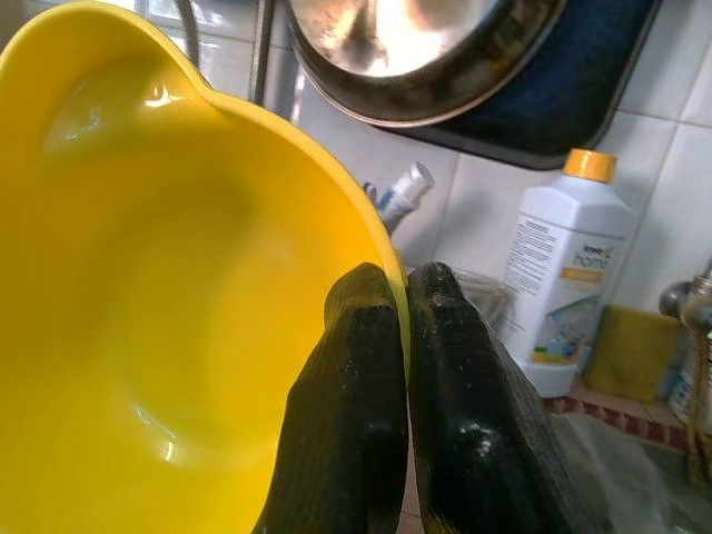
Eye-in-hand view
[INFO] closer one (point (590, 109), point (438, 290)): Point (438, 290).
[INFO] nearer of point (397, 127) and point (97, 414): Point (97, 414).
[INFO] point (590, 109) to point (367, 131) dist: 8.4 in.
